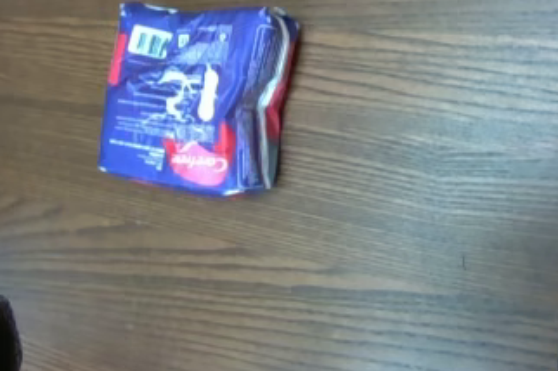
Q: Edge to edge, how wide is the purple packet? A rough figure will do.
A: Roughly 0.12 metres.
